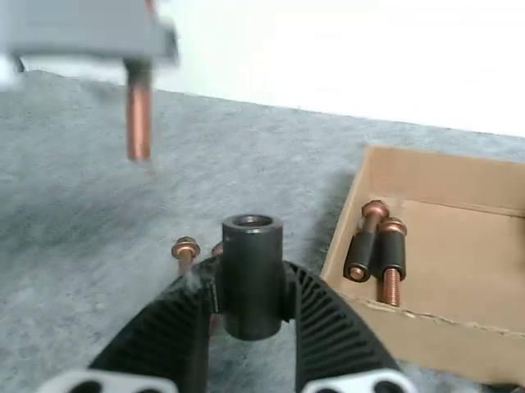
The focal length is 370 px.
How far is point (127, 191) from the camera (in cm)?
33.8
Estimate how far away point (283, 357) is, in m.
0.21
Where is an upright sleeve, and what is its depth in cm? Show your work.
Pixel: (250, 262)
Edge pixels: (246, 213), (253, 339)
Size in pixels = sqrt((253 - 246)**2 + (339 - 213)**2) = 126 px
Real size ~ 3.9 cm
Distance = focal length * real size / size in pixels = 370 * 3.9 / 126 = 11.5 cm
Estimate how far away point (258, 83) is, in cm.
49.3
